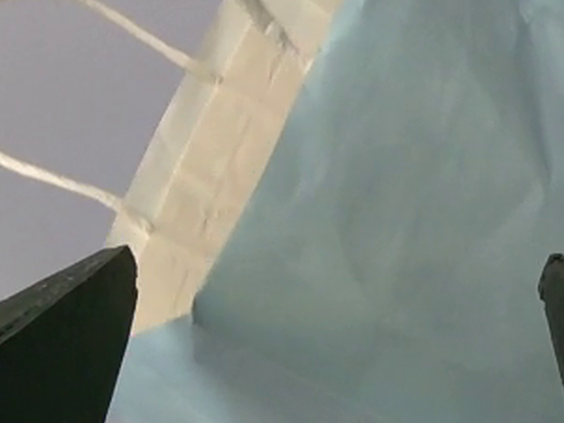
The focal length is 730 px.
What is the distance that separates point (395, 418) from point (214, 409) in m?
0.050

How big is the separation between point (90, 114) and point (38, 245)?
0.278 feet

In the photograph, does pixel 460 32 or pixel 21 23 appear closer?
pixel 460 32

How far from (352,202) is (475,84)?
54 millimetres

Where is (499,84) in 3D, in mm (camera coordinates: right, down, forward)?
(61, -35, 196)

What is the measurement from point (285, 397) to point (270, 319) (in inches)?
1.09

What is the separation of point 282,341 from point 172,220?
13.8cm

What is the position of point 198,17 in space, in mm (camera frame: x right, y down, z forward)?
(-56, -132, 496)

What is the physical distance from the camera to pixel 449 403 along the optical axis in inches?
6.90

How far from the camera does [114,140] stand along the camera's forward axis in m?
0.448

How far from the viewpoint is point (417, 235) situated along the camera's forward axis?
0.567 ft

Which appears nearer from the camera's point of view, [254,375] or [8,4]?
[254,375]

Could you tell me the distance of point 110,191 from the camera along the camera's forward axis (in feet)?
1.440

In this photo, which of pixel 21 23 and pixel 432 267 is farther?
pixel 21 23

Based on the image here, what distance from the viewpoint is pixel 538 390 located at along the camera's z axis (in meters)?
0.186

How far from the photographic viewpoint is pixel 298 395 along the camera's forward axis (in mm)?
171

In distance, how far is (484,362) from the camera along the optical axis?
0.588 feet

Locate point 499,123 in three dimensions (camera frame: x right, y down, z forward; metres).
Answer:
(0.059, -0.024, 0.191)

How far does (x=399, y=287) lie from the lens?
170 mm

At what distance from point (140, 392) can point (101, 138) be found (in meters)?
0.260

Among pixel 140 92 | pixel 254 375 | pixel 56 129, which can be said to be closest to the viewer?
pixel 254 375

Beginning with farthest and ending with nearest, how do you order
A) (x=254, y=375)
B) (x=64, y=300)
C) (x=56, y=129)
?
(x=56, y=129), (x=254, y=375), (x=64, y=300)

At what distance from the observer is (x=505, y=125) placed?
192 millimetres
